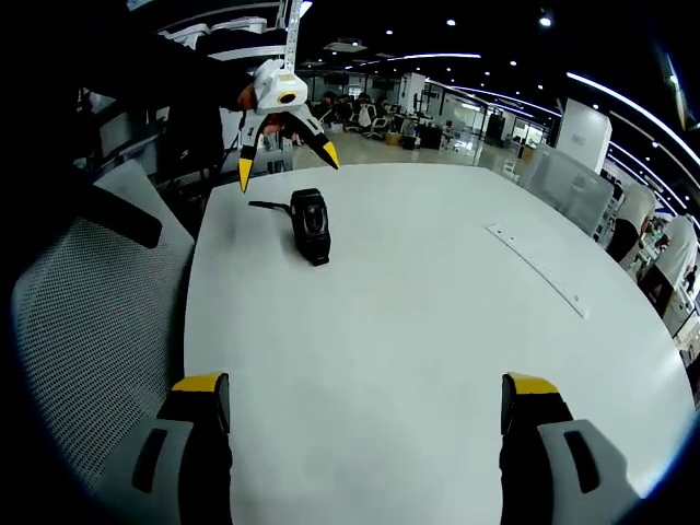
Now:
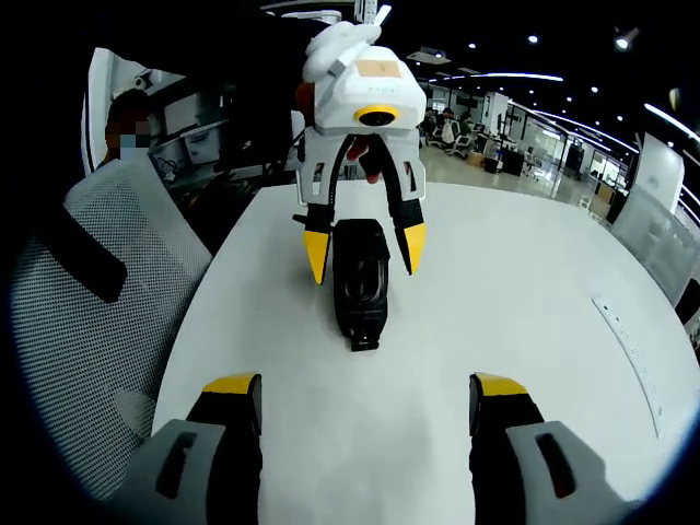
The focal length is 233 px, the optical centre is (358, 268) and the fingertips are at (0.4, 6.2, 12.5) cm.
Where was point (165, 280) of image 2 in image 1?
[164, 259]
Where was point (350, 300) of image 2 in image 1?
[306, 232]
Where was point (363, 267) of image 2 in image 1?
[314, 210]
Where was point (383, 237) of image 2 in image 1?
[321, 196]
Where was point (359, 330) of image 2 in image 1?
[315, 252]
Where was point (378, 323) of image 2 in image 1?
[327, 246]
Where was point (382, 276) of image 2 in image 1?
[324, 216]
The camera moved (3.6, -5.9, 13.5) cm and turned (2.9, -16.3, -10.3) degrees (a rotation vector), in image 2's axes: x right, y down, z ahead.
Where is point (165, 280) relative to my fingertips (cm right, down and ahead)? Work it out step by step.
Match in image 1: (164, 259)
Lens distortion: large, but it has little effect on this depth
With the camera's turn undone = (164, 259) rotated by (-2.9, 16.3, 10.3) degrees = (260, 248)
Parallax in x = 260 − 165 = 95 px
Pixels from centre = 260 − 358 = -98 px
Depth = (focal length × move right − pixels from centre × move ahead) / parallax = (233 × 3.6 − (-98) × 13.5) / 95 = (838.8 − (-1323)) / 95 = 2161.8 / 95 = 22.8 cm
Right of the camera ≈ -25.5 cm
Down from the camera ≈ 1.6 cm
Offset = (right, down, depth) − fingertips = (-25.5, 1.6, 22.8) − (0.4, 6.2, 12.5) = (-25.9, -4.6, 10.3) cm
Would the fingertips close on that exact spot? no
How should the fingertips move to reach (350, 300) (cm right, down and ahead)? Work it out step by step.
Match in image 1: (306, 232)
Lens distortion: small
With the camera's turn undone = (306, 232) rotated by (-2.9, 16.3, 10.3) degrees = (379, 242)
Parallax in y = 242 − 300 = -58 px
Pixels from centre = 242 − 268 = -26 px
Depth = (focal length × move down − pixels from centre × move ahead) / parallax = (233 × (-5.9) − (-26) × 13.5) / (-58) = (-1374.7 − (-351)) / (-58) = -1023.7 / (-58) = 17.7 cm
Right of the camera = (x − centre x) × depth / focal length = (350 − 358) × 17.7 / 233 = -0.6 cm
Down from the camera = (y − centre y) × depth / focal length = (300 − 268) × 17.7 / 233 = 2.4 cm
Offset = (right, down, depth) − fingertips = (-0.6, 2.4, 17.7) − (0.4, 6.2, 12.5) = (-1.0, -3.8, 5.2) cm
Would the fingertips close on that exact spot? no
